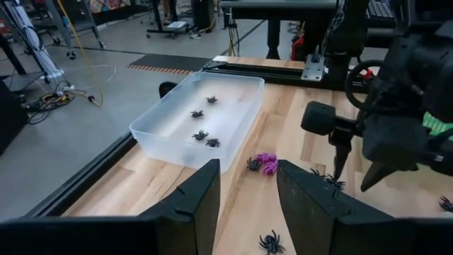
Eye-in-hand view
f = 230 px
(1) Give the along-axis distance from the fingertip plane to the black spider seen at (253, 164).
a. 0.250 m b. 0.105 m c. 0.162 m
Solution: a
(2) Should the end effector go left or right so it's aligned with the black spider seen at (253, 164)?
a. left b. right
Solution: b
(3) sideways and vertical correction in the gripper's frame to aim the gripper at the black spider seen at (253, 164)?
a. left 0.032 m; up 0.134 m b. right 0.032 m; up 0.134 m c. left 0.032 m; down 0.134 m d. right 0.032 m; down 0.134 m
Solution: d
